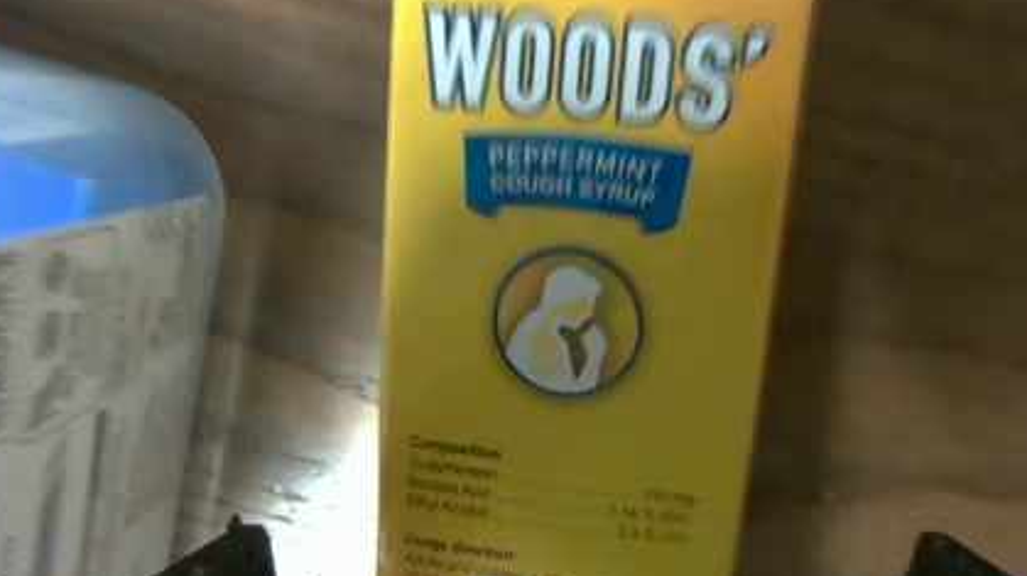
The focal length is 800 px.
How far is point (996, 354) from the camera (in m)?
0.137
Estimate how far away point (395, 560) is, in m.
0.091
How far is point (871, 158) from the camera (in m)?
0.132
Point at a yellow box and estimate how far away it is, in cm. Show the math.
Pixel: (591, 167)
Endpoints: (383, 307), (767, 324)
Size in pixels = √((767 - 383)² + (324 - 307)²) = 384 px
True size ≈ 4.1 cm
Distance = focal length × true size / size in pixels = 800 × 4.1 / 384 = 8.5 cm
